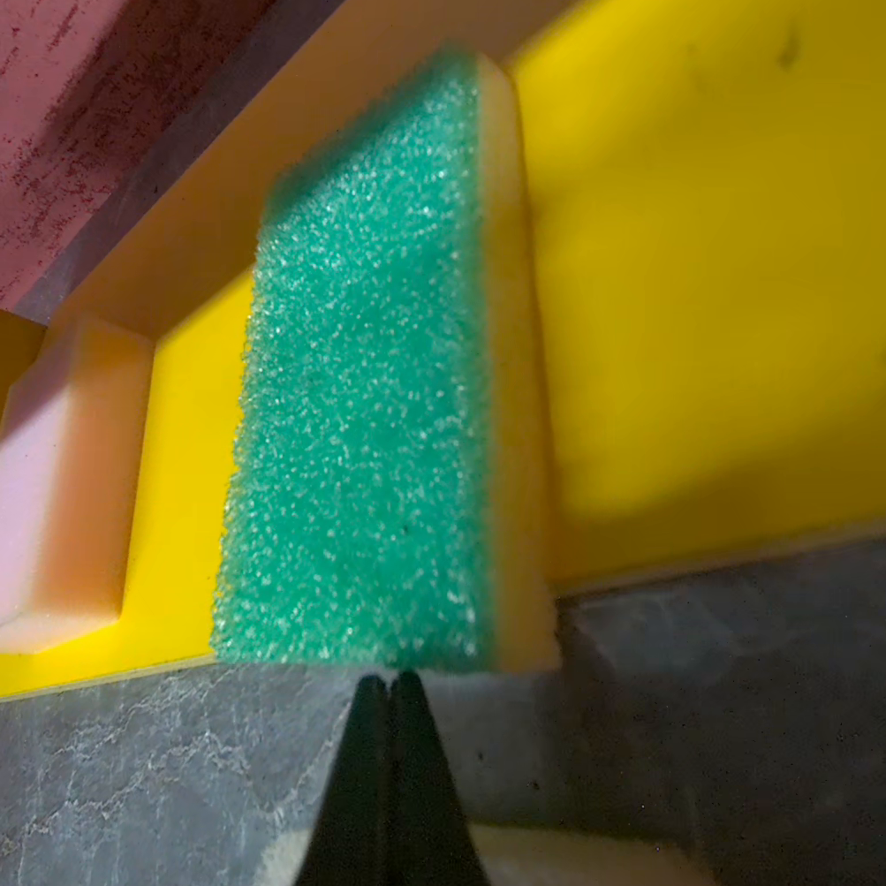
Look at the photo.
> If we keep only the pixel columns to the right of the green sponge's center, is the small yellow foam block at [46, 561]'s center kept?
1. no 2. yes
1.
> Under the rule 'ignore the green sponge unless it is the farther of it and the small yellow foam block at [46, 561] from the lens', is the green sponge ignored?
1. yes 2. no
1.
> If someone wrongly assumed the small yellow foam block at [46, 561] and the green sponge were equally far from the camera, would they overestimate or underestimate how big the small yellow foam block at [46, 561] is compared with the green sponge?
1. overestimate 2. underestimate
2.
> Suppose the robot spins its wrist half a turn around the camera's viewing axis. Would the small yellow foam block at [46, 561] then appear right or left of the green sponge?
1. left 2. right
2.
